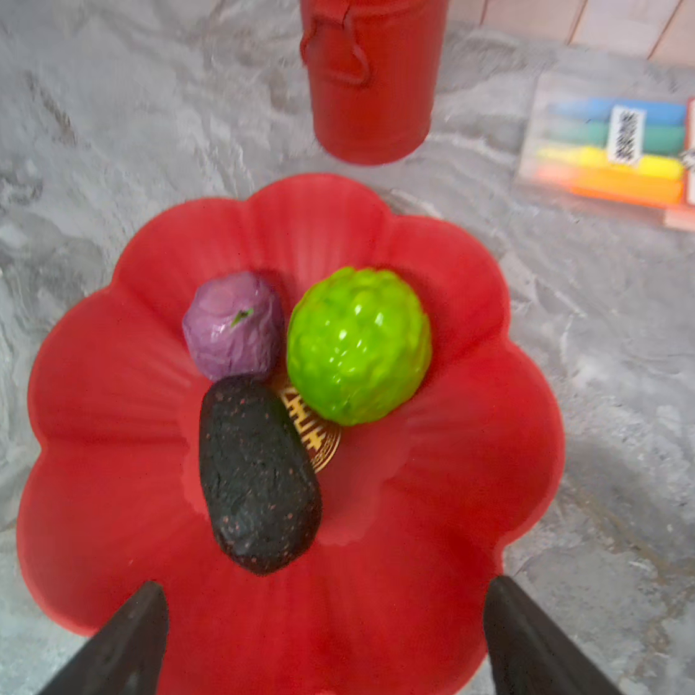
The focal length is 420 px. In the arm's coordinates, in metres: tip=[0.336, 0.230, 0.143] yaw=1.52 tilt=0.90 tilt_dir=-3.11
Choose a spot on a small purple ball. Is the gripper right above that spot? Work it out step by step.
Small purple ball: pixel (234, 326)
Going straight down, the gripper lands at: (343, 584)
Offset right in the image ≈ -0.049 m
Offset up in the image ≈ 0.110 m
Image right, in the arm's axes = (cos(yaw), sin(yaw)) = (cos(1.52), sin(1.52)) = (0.051, 0.999)
Image up, in the arm's axes = (-sin(yaw), cos(yaw)) = (-0.999, 0.051)
Move = offset right × image right + offset up × image up = -0.049 × (0.051, 0.999) + 0.110 × (-0.999, 0.051) = (-0.112, -0.043) m
Target = tip + move = (0.336, 0.230) + (-0.112, -0.043) = (0.224, 0.187) m
Length of the move = √((-0.112)² + (-0.043)²) = 0.120 m
Lined up (within 0.02 m)? 0.120 ≥ 0.02, so no
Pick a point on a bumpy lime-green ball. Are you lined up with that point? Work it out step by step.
Bumpy lime-green ball: pixel (357, 345)
Going straight down, the gripper lands at: (343, 584)
Offset right in the image ≈ 0.011 m
Offset up in the image ≈ 0.090 m
Image right, in the arm's axes = (cos(yaw), sin(yaw)) = (cos(1.52), sin(1.52)) = (0.051, 0.999)
Image up, in the arm's axes = (-sin(yaw), cos(yaw)) = (-0.999, 0.051)
Move = offset right × image right + offset up × image up = 0.011 × (0.051, 0.999) + 0.090 × (-0.999, 0.051) = (-0.089, 0.016) m
Target = tip + move = (0.336, 0.230) + (-0.089, 0.016) = (0.247, 0.246) m
Length of the move = √((-0.089)² + 0.016²) = 0.090 m
Lined up (within 0.02 m)? 0.090 ≥ 0.02, so no
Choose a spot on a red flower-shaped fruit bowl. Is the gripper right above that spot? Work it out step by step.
Red flower-shaped fruit bowl: pixel (115, 413)
Going straight down, the gripper lands at: (343, 584)
Offset right in the image ≈ -0.124 m
Offset up in the image ≈ 0.082 m
Image right, in the arm's axes = (cos(yaw), sin(yaw)) = (cos(1.52), sin(1.52)) = (0.051, 0.999)
Image up, in the arm's axes = (-sin(yaw), cos(yaw)) = (-0.999, 0.051)
Move = offset right × image right + offset up × image up = -0.124 × (0.051, 0.999) + 0.082 × (-0.999, 0.051) = (-0.088, -0.120) m
Target = tip + move = (0.336, 0.230) + (-0.088, -0.120) = (0.248, 0.110) m
Length of the move = √((-0.088)² + (-0.120)²) = 0.149 m
Lined up (within 0.02 m)? 0.149 ≥ 0.02, so no
